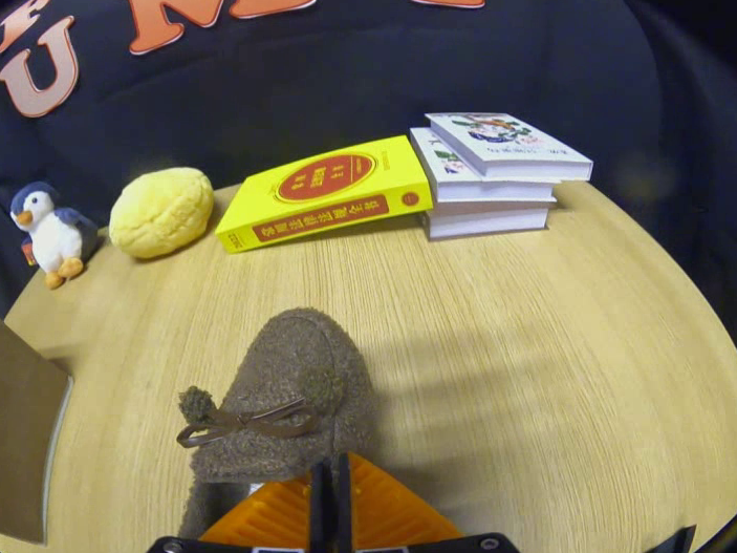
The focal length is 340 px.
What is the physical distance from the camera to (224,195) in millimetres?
576

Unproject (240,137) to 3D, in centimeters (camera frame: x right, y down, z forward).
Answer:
(-24.2, -32.5, 60.3)

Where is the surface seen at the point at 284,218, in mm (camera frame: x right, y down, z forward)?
(-96, -79, 389)

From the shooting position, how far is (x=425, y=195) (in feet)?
1.21

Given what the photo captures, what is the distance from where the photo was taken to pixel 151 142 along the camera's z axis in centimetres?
58.3

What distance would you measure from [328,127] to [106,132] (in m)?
0.51

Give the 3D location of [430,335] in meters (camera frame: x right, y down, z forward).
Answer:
(0.054, 0.057, 0.289)

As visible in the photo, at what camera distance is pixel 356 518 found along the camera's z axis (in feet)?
0.27

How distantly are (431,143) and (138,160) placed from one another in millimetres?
618

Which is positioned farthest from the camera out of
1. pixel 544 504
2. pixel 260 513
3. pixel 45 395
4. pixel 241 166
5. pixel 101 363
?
pixel 241 166

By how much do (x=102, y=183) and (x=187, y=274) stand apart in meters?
0.55

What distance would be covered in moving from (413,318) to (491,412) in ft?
0.39

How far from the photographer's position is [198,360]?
291 millimetres

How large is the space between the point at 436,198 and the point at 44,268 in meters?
0.67

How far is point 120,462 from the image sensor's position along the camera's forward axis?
0.655 ft

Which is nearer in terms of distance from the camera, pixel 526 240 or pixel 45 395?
pixel 45 395

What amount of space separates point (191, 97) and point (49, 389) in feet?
2.03

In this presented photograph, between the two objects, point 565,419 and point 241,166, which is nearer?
point 565,419

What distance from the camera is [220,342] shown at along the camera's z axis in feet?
1.01

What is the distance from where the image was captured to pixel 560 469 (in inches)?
6.92

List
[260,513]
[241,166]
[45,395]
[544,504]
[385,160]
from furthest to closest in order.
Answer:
[241,166] → [385,160] → [45,395] → [544,504] → [260,513]

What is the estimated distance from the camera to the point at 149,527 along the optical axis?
0.501 ft

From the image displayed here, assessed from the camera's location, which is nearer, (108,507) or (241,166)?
(108,507)
